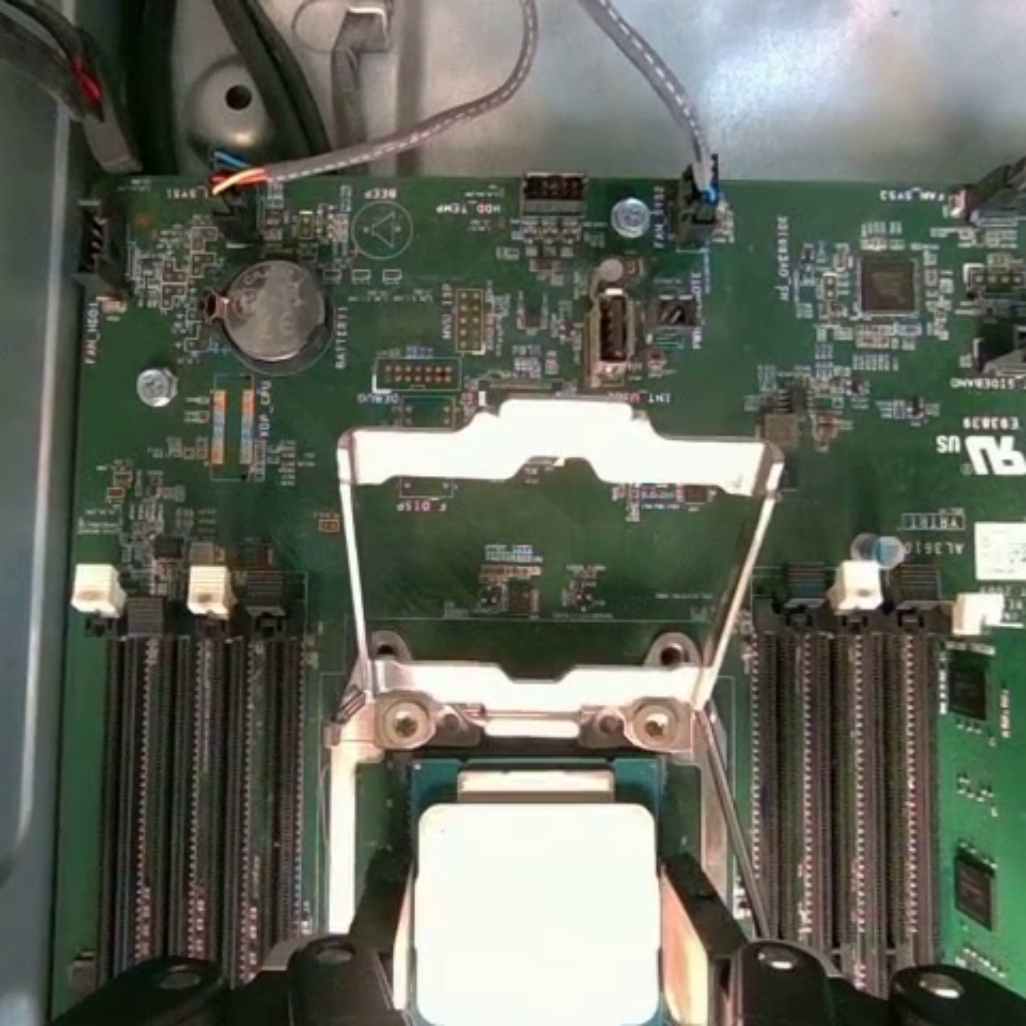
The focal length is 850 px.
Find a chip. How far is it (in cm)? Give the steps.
Location: (885, 276)
Endpoints: (888, 255), (888, 313)
Span in the image = 313 - 255 = 58 px
Real span: about 1.2 cm
Distance = focal length * real span / span in the image = 850 * 1.2 / 58 = 17.6 cm
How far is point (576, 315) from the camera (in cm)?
16.9
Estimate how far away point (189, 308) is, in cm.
17.0
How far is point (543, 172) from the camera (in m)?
0.187
